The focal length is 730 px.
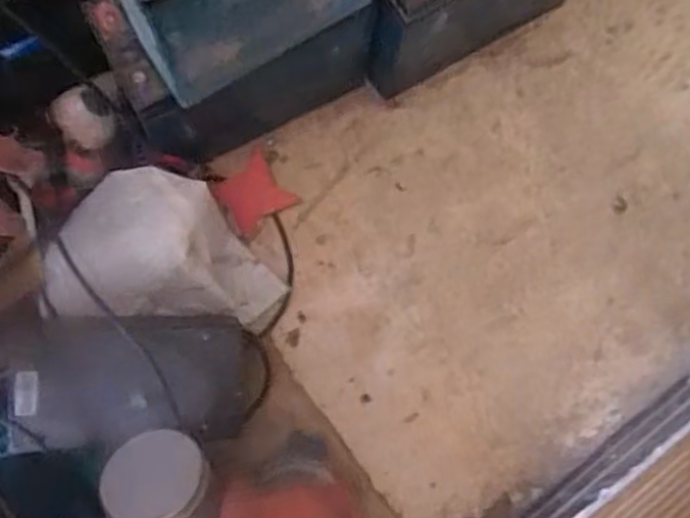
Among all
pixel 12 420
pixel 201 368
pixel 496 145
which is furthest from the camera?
pixel 496 145

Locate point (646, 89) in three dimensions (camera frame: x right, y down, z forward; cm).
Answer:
(31.1, -17.5, 77.3)

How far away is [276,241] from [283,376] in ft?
0.429

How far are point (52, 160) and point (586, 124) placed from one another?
0.524m

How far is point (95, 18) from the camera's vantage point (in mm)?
584

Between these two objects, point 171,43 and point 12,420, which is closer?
point 171,43

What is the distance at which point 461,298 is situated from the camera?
0.715m

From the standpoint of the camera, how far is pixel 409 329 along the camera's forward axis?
708 mm

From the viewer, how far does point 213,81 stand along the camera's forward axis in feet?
1.798

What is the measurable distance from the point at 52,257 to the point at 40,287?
0.028 metres

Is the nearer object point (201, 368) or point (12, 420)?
point (12, 420)

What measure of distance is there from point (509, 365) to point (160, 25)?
44.9cm

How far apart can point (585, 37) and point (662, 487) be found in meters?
0.473

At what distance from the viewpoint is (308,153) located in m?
0.737

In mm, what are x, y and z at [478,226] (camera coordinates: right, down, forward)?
(132, -32, 732)

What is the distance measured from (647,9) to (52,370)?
69.2cm

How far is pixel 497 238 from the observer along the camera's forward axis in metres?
0.730

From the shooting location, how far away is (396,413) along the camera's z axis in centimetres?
69.3

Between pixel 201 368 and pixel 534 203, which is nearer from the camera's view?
pixel 201 368

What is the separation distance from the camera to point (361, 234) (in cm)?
72.6

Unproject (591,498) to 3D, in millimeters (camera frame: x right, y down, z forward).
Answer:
(193, 188, 585)

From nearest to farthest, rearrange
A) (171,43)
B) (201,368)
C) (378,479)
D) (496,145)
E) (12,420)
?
(171,43)
(12,420)
(201,368)
(378,479)
(496,145)

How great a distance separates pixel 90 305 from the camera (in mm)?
614
